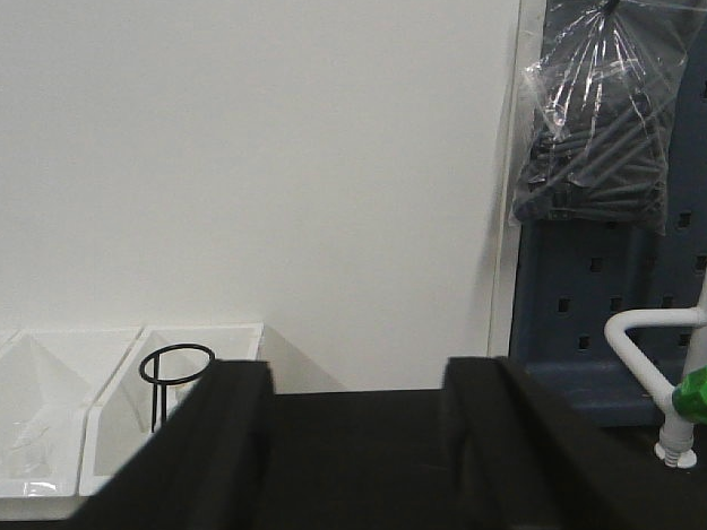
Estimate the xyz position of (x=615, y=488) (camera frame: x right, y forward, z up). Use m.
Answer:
(0.032, 0.071, -0.028)

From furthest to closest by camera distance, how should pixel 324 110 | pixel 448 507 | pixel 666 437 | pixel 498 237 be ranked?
pixel 498 237 > pixel 324 110 > pixel 448 507 > pixel 666 437

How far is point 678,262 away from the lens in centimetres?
73.5

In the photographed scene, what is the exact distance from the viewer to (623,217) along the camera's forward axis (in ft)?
2.116

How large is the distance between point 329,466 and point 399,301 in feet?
0.755

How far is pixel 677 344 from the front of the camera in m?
0.778

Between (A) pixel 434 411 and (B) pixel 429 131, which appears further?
(A) pixel 434 411

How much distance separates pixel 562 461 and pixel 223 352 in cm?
69.4

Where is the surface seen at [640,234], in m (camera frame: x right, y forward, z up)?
(0.365, 0.716, 0.039)

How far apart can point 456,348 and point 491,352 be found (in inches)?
1.92

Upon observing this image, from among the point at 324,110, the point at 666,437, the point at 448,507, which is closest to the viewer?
the point at 666,437

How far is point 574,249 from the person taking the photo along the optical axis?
0.717 meters

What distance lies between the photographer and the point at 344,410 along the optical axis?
30.41 inches

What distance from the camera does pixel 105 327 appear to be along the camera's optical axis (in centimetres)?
76.2

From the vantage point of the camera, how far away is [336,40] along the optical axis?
64.3cm

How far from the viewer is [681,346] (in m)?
0.782

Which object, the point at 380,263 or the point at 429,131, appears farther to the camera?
the point at 380,263

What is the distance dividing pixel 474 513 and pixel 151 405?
660mm

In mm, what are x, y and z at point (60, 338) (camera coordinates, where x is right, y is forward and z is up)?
(-387, 753, -97)

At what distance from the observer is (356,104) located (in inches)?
26.37

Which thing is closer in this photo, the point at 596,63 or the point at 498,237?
the point at 596,63

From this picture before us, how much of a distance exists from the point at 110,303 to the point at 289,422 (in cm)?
28.3

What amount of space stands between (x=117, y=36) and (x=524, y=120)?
480 mm
